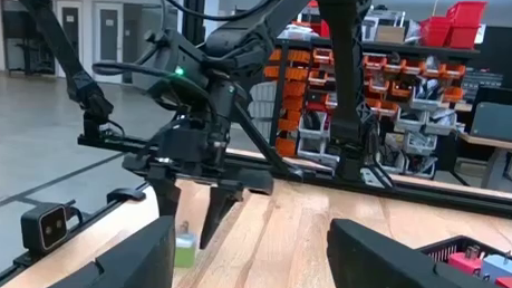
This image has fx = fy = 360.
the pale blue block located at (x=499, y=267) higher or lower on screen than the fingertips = Lower.
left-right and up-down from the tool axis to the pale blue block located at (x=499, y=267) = 0.294 meters right, 0.177 meters down.
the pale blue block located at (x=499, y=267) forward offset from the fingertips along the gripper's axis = 0.225 meters.
